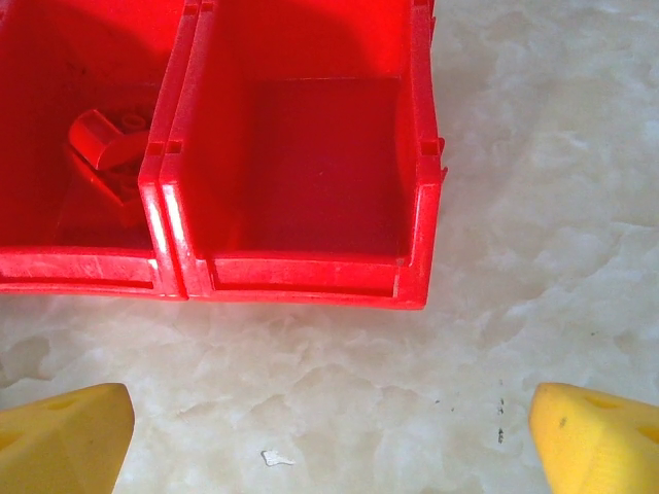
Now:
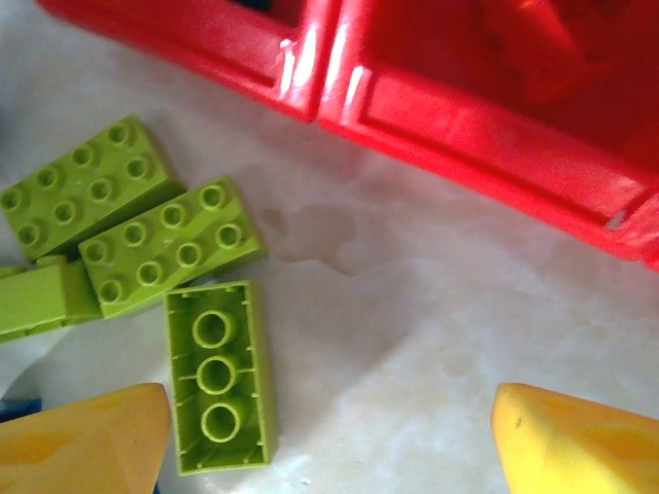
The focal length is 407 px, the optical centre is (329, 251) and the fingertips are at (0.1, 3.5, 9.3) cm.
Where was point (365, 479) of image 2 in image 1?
out of view
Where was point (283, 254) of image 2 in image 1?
[2, 382]
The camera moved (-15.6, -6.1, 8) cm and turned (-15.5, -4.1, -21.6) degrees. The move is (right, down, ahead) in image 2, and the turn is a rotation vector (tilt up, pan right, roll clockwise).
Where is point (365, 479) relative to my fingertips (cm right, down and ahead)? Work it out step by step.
In image 1: out of view, so can't triangulate
Depth ≈ 15.5 cm
Right of the camera = (x - centre x) · depth / focal length = (365 - 329) · 15.5 / 407 = 1.4 cm
Down from the camera = (y - centre y) · depth / focal length = (479 - 251) · 15.5 / 407 = 8.7 cm
Offset = (right, down, depth) - fingertips = (1.4, 8.7, 15.5) - (0.1, 3.5, 9.3) = (1.3, 5.2, 6.2) cm
Between the fingers? no
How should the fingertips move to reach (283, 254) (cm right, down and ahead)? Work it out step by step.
In image 1: (2, 382)
Lens distortion: small
Corrected for the turn = (2, 382) rotated by (15.5, 4.1, 21.6) degrees = (46, 152)
Parallax in x = 46 - 283 = -237 px
Pixels from centre = 46 - 329 = -283 px
Depth = (focal length · move right - pixels from centre · move ahead) / parallax = (407 · (-15.6) - (-283) · 8) / (-237) = (-6349.2 - (-2264)) / (-237) = -4085.2 / (-237) = 17.2 cm
Right of the camera = (x - centre x) · depth / focal length = (283 - 329) · 17.2 / 407 = -1.9 cm
Down from the camera = (y - centre y) · depth / focal length = (254 - 251) · 17.2 / 407 = 0.1 cm
Offset = (right, down, depth) - fingertips = (-1.9, 0.1, 17.2) - (0.1, 3.5, 9.3) = (-2.0, -3.4, 7.9) cm
Between the fingers? no
